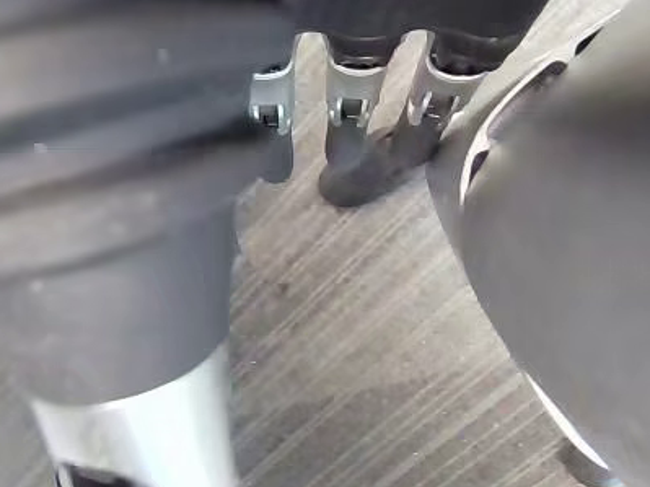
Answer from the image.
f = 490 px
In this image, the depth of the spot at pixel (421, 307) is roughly 58.5 cm.
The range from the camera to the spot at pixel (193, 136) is 5.3 cm.
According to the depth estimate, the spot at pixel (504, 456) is 60.4 cm from the camera.
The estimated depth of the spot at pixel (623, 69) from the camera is 9.2 cm.
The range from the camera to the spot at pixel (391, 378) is 60.0 cm.
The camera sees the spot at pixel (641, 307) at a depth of 8.1 cm.
